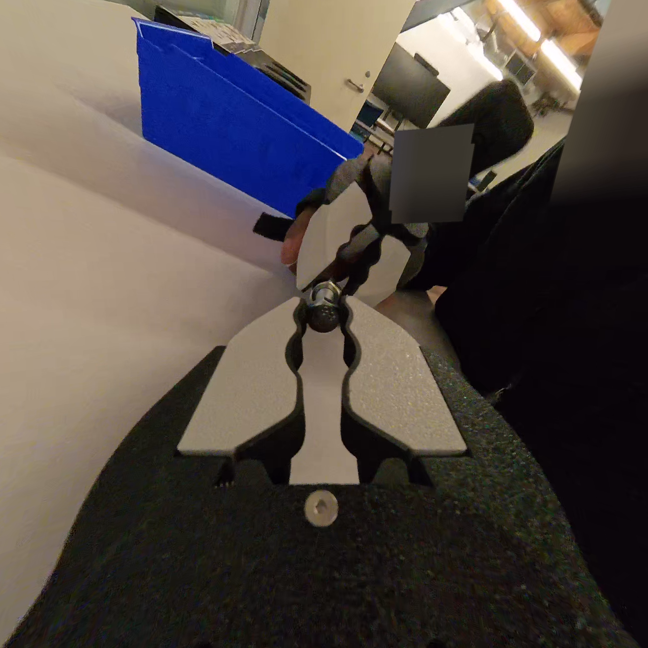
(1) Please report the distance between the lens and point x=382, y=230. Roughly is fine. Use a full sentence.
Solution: Point x=382, y=230 lies at roughly 21 centimeters from the camera.
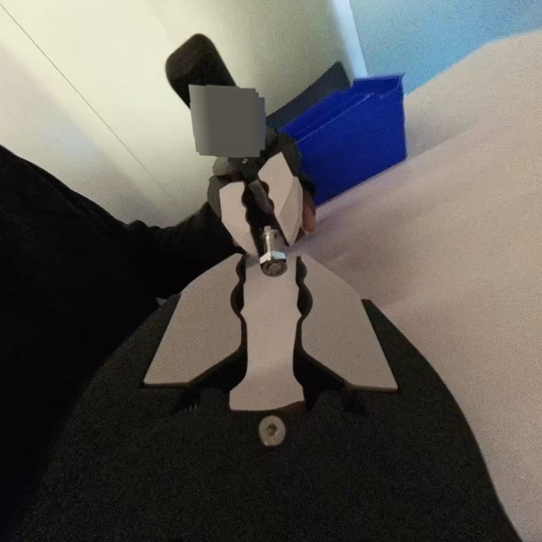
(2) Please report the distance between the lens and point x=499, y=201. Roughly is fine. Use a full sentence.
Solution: Point x=499, y=201 lies at roughly 20 centimeters from the camera.
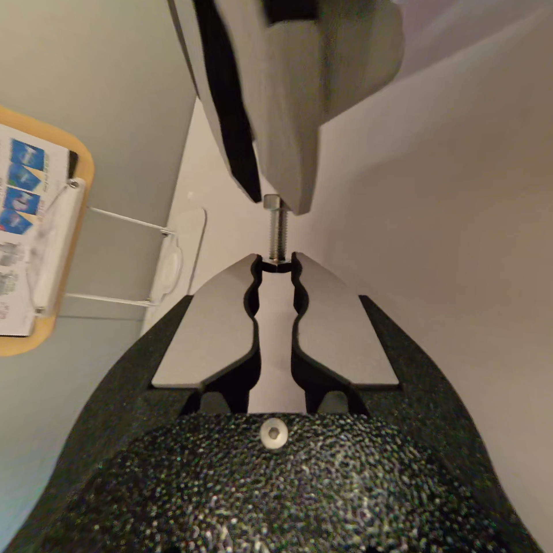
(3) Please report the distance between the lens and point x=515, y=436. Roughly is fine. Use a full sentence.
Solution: Point x=515, y=436 lies at roughly 10 centimeters from the camera.
